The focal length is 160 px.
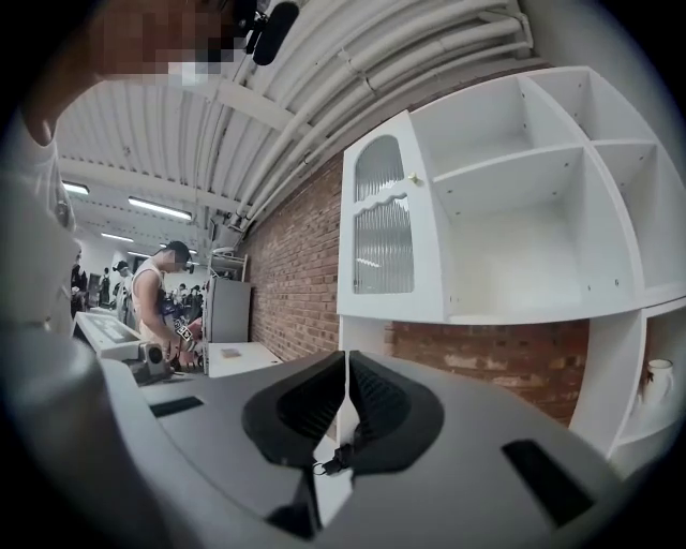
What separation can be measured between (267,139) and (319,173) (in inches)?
31.38

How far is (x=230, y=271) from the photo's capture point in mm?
2649

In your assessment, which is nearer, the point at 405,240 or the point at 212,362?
the point at 405,240

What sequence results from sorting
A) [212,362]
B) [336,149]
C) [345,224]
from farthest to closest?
[336,149]
[212,362]
[345,224]

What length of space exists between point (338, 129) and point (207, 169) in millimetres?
1998

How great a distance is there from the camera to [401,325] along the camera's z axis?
652 mm

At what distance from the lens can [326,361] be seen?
3.79 inches

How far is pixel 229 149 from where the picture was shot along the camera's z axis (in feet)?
4.679

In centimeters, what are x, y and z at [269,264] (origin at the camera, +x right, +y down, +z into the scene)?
(-93.4, -9.2, 187.9)

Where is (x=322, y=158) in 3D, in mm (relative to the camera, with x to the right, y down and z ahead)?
(-225, -1074, 1343)

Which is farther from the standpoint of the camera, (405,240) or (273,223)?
(273,223)

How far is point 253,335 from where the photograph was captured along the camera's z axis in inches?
80.44

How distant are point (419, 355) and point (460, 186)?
0.601 metres

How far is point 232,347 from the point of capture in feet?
4.728

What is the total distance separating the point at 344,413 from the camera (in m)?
0.434

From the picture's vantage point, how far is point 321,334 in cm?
101.6

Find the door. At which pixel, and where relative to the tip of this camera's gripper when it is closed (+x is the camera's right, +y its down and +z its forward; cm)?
[383, 220], offset (10.5, -18.9, 30.7)

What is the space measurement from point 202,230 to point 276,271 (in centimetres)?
329.3
